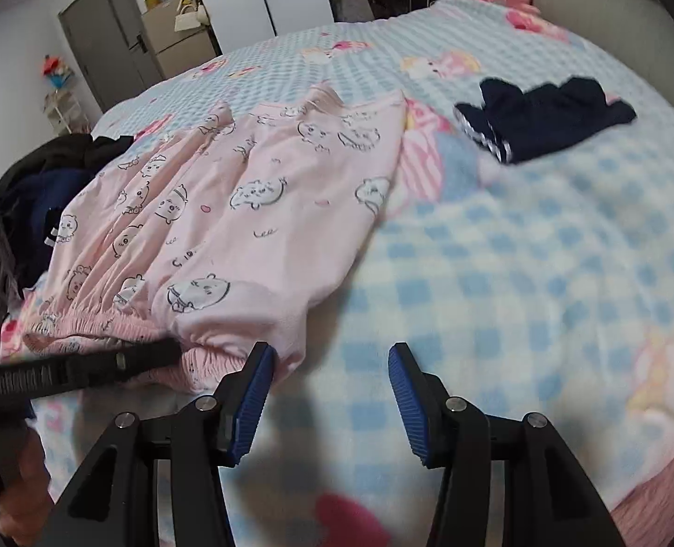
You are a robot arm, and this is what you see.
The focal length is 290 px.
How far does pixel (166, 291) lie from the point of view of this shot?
Maybe 5.5 in.
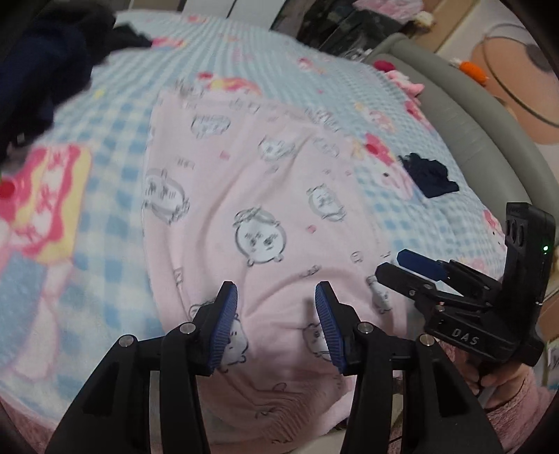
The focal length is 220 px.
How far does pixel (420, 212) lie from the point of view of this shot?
Maybe 12.8 in.
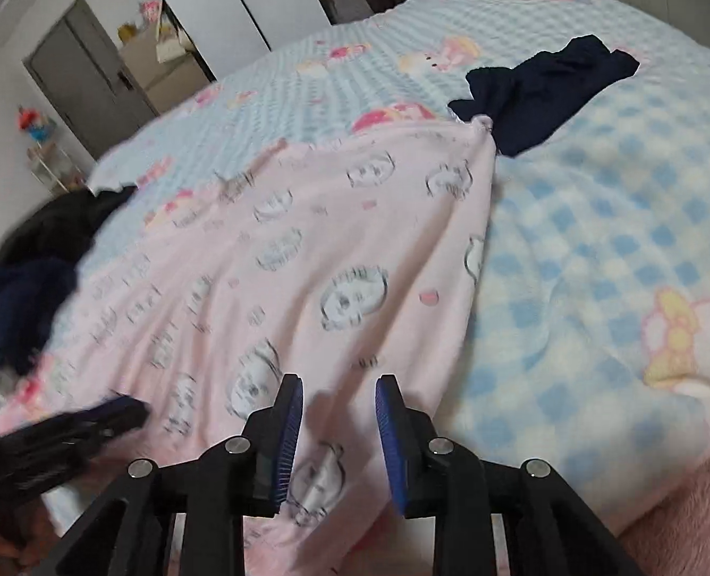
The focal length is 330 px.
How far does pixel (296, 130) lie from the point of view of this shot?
Maybe 16.0 in.
